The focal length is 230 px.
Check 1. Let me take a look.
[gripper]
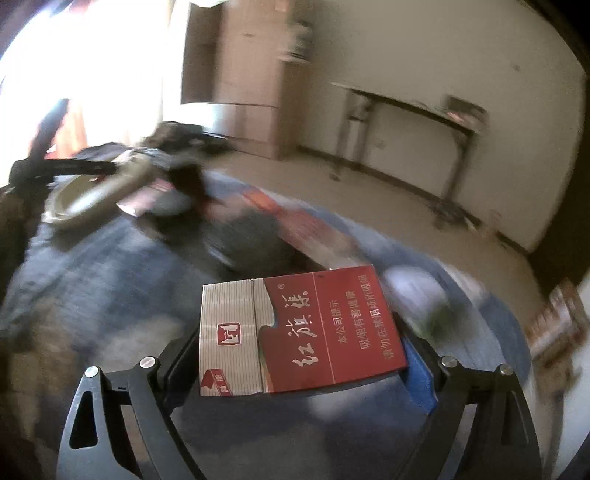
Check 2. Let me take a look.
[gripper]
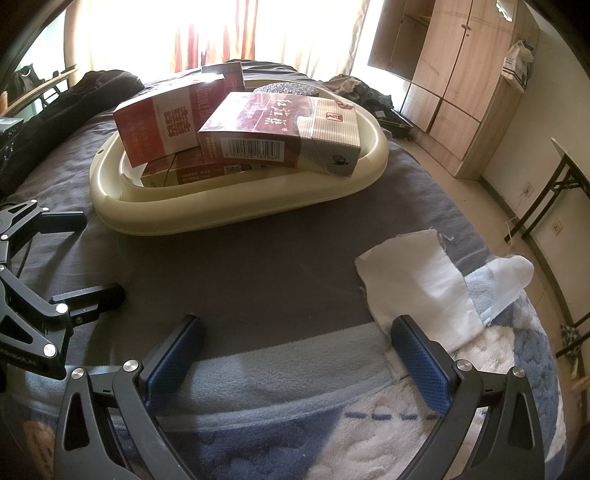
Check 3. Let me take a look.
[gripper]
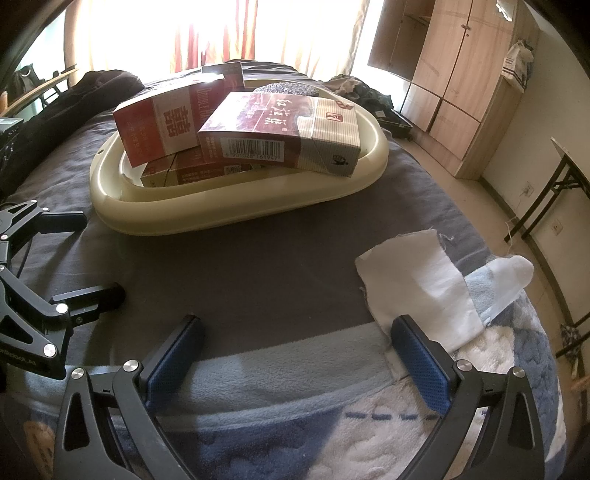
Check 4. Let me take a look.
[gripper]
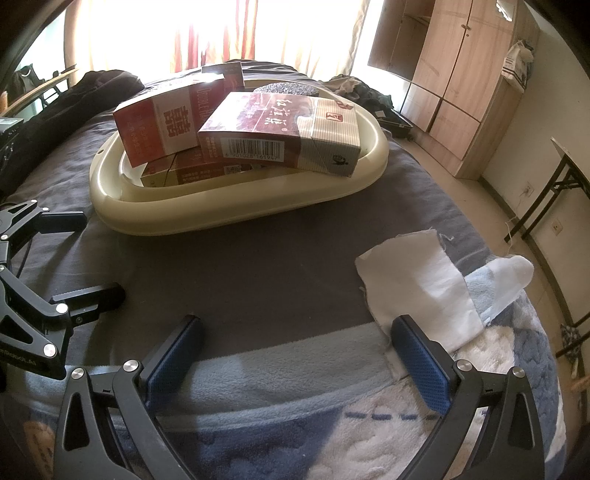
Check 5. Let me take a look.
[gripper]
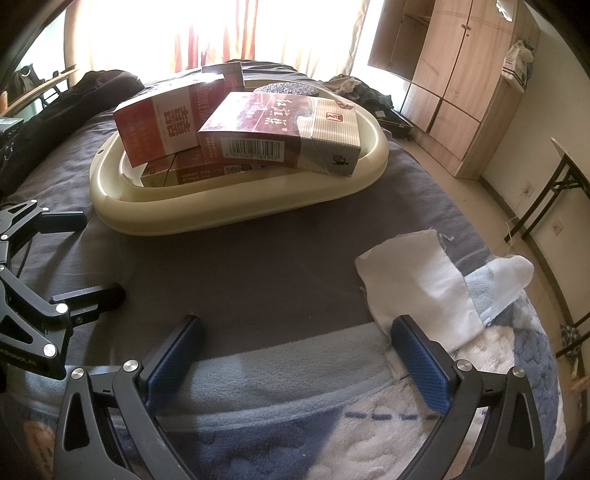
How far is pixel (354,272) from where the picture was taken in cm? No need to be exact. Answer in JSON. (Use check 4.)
{"estimate_cm": 13}

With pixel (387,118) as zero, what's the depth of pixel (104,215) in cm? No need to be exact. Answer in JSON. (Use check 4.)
{"estimate_cm": -135}

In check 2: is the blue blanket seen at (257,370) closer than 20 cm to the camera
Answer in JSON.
{"estimate": true}

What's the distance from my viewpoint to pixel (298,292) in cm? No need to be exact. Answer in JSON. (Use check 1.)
{"estimate_cm": 10}

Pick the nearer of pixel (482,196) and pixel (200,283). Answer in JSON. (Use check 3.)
{"estimate": "pixel (200,283)"}

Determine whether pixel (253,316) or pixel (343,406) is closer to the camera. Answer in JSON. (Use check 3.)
{"estimate": "pixel (343,406)"}

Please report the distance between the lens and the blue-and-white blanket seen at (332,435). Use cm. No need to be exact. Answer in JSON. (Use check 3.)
{"estimate_cm": 7}

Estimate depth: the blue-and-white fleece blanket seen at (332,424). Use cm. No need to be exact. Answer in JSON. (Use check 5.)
{"estimate_cm": 7}

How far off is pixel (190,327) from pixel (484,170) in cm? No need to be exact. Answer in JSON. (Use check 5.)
{"estimate_cm": 211}

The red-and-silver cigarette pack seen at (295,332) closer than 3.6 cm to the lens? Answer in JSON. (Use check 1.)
{"estimate": false}

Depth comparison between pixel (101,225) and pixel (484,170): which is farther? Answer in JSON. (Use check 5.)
{"estimate": "pixel (484,170)"}

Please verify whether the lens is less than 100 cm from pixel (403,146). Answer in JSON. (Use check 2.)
{"estimate": false}

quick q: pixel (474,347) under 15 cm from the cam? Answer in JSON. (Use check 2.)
{"estimate": true}

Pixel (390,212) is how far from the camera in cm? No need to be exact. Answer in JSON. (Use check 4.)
{"estimate_cm": 16}

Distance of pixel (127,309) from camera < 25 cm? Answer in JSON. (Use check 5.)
{"estimate": true}

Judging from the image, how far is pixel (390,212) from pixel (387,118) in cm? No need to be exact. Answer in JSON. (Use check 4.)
{"estimate_cm": 173}

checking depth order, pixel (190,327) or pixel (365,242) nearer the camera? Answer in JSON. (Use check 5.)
{"estimate": "pixel (190,327)"}

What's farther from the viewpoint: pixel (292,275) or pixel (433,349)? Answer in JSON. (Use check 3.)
{"estimate": "pixel (292,275)"}

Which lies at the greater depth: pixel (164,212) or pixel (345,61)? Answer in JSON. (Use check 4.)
{"estimate": "pixel (345,61)"}

